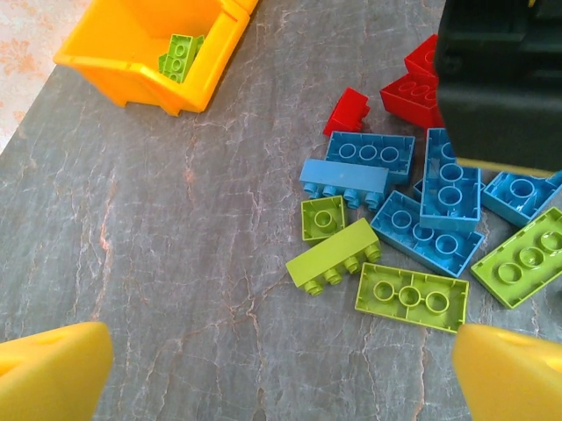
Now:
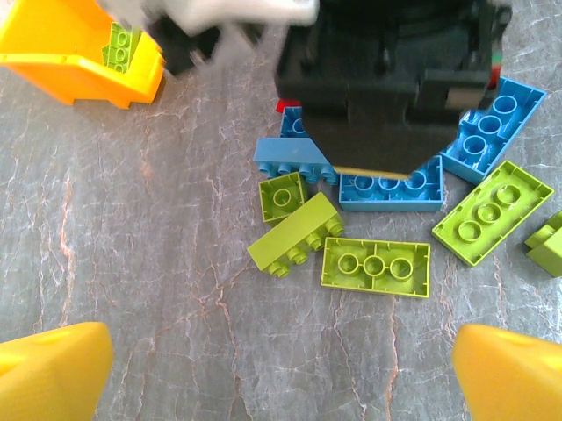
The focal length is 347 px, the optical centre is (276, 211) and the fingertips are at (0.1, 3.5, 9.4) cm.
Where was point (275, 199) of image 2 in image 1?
[316, 219]
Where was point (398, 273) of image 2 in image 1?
[433, 306]
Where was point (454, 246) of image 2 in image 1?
[492, 286]
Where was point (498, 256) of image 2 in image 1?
[537, 301]
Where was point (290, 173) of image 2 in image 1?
[333, 196]
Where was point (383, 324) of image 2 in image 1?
[412, 354]
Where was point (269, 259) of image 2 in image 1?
[307, 276]
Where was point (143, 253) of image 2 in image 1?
[179, 256]
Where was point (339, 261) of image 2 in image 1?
[375, 287]
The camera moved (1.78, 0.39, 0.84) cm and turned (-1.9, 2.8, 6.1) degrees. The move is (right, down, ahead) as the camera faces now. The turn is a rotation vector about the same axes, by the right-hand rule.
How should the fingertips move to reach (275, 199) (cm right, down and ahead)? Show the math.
Same point in image 1: (316, 219)
Lens distortion: small
With the camera's turn undone = (316, 219) rotated by (1.9, -2.8, -6.1) degrees = (299, 204)
Shift in x = 299 − 275 = 24 px
Pixels from centre = 299 − 276 = 23 px
Depth = (focal length × move right − pixels from centre × move ahead) ÷ shift = (347 × 1.78 − 23 × 0.84) ÷ 24 = (617.66 − 19.32) ÷ 24 = 598.34 ÷ 24 = 24.9 cm
Right of the camera = (x − centre x) × depth ÷ focal length = (275 − 276) × 24.9 ÷ 347 = -0.1 cm
Down from the camera = (y − centre y) × depth ÷ focal length = (199 − 211) × 24.9 ÷ 347 = -0.9 cm
From the fingertips = (right, down, depth) − fingertips = (-0.1, -0.9, 24.9) − (0.1, 3.5, 9.4) = (-0.2, -4.4, 15.5) cm
Between the fingers? no
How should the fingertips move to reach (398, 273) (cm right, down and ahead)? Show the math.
Same point in image 1: (433, 306)
Lens distortion: small, but the parallax is too slight for a reliable depth
Estimated depth ≈ 21.7 cm
Right of the camera = (x − centre x) × depth ÷ focal length = (398 − 276) × 21.7 ÷ 347 = 7.6 cm
Down from the camera = (y − centre y) × depth ÷ focal length = (273 − 211) × 21.7 ÷ 347 = 3.9 cm
From the fingertips = (right, down, depth) − fingertips = (7.6, 3.9, 21.7) − (0.1, 3.5, 9.4) = (7.5, 0.4, 12.3) cm
Between the fingers? no
